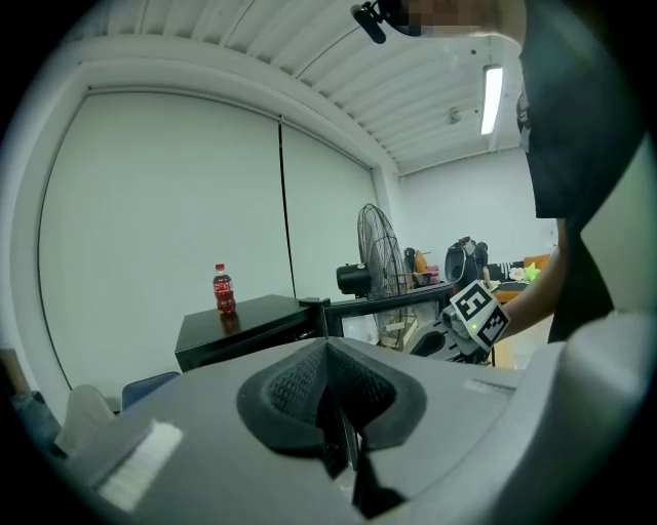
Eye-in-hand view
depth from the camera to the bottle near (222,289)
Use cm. 41.8 cm
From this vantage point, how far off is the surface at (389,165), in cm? 237.3 cm
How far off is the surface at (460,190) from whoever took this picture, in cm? 219.6 cm
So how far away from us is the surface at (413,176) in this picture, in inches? 103.2 in
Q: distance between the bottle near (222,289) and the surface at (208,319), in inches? 3.9 in
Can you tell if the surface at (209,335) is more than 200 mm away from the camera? Yes
